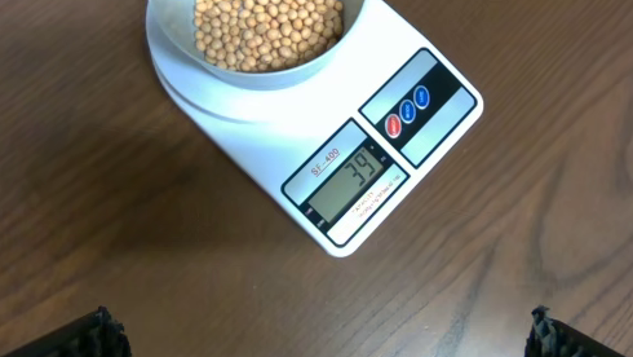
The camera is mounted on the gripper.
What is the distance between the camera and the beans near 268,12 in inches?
10.1 in
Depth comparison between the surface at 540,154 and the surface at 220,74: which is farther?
The surface at 540,154
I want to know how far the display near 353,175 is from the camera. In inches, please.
10.7 in
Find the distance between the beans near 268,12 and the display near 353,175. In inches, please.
4.4 in
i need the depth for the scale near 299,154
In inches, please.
10.6 in
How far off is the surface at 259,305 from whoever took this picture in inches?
10.6 in
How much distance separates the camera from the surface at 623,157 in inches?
11.7 in
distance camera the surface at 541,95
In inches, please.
12.1 in
